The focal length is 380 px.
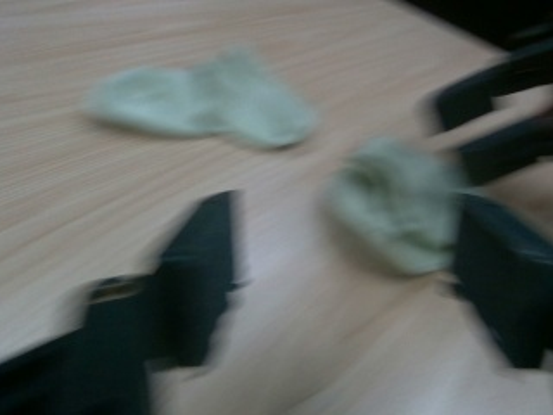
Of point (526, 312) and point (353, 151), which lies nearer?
point (526, 312)

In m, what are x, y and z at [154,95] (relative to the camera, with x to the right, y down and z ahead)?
(-0.075, -0.069, 0.239)

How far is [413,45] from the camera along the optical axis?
1.403ft

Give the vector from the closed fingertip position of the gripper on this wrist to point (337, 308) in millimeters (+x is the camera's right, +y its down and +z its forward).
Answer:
(6, 38, 51)

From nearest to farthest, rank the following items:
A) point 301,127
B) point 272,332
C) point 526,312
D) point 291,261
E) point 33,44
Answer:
point 526,312
point 272,332
point 291,261
point 301,127
point 33,44

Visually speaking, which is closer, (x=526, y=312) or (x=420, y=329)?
(x=526, y=312)

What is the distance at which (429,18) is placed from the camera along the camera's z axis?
0.539 meters

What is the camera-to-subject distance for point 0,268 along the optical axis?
6.04 inches

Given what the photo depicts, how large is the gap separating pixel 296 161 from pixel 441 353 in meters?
0.133

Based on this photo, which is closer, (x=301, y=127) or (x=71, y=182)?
(x=71, y=182)

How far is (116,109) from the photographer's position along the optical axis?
8.62 inches

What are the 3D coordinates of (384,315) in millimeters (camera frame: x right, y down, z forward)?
(48, 48, 163)

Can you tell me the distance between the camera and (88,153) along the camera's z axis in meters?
0.208

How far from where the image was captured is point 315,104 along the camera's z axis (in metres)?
0.285

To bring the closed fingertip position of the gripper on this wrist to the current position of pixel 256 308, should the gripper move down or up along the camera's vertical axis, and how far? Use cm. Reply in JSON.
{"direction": "down", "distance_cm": 3.5}

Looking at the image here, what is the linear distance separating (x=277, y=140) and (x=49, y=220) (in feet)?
0.417

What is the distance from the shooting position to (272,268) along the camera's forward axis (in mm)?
172

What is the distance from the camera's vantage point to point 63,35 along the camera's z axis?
0.968 feet

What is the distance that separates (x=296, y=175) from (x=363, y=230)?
5.6cm

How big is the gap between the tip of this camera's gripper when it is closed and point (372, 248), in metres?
0.086

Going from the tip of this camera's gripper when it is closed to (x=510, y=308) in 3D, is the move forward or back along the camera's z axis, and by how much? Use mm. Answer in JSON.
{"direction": "back", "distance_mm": 43}

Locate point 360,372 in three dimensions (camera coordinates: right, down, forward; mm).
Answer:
(33, 64, 143)

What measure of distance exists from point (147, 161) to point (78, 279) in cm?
7.7

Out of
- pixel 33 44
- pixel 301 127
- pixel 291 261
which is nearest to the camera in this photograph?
pixel 291 261

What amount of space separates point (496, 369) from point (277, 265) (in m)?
0.105

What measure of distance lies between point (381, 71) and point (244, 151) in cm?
19.6

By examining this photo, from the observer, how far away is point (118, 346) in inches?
2.22
